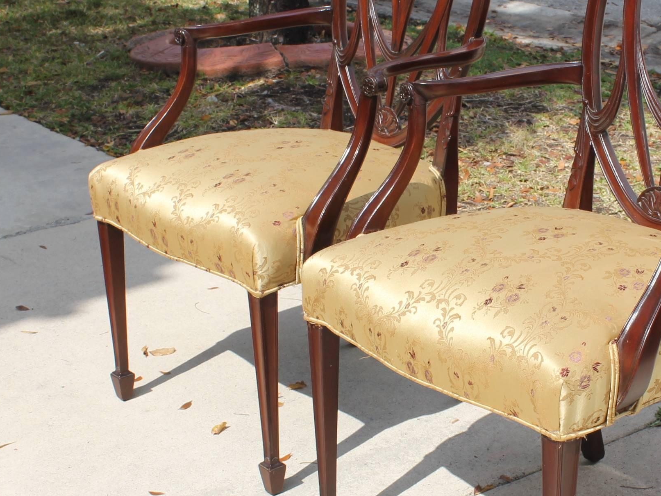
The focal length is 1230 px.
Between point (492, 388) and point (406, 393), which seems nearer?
point (492, 388)

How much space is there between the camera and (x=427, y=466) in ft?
9.33

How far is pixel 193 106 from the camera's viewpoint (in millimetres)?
5455

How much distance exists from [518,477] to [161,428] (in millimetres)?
899

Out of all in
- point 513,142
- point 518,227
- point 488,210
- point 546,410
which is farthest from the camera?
point 513,142

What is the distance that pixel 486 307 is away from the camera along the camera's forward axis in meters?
2.13

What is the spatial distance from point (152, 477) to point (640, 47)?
58.1 inches

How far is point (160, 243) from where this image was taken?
2897mm

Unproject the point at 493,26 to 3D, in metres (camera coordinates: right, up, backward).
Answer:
(0.89, 1.21, -6.66)

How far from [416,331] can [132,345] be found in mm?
1466

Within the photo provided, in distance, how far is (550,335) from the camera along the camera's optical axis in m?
2.03

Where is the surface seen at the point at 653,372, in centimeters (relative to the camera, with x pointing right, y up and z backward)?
(56, -22, -210)

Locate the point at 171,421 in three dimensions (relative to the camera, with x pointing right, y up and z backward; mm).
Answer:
(-391, -431, -3119)

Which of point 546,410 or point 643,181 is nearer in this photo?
point 546,410

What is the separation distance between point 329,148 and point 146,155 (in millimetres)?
443

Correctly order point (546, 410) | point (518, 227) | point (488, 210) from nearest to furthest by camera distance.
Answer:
point (546, 410) → point (518, 227) → point (488, 210)

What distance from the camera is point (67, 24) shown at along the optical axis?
6.94 meters

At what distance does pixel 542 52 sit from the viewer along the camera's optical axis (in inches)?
237

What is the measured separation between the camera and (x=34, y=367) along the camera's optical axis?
3.39 meters

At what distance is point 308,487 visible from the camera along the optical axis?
280 centimetres

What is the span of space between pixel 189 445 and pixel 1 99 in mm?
3135

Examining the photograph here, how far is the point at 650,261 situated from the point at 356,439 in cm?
102

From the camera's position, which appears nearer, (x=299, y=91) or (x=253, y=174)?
(x=253, y=174)
